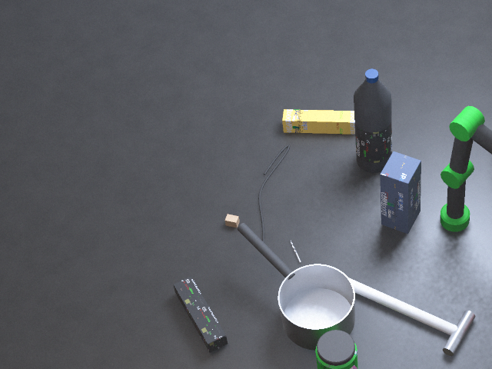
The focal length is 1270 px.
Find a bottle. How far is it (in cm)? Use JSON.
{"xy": [373, 123], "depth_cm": 295.8}
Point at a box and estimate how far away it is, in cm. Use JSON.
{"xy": [200, 314], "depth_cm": 285.9}
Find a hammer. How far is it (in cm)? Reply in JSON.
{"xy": [421, 316], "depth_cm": 281.7}
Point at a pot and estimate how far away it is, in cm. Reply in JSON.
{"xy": [310, 297], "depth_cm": 289.9}
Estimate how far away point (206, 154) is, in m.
3.195
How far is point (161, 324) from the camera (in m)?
2.899
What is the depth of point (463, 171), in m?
2.814
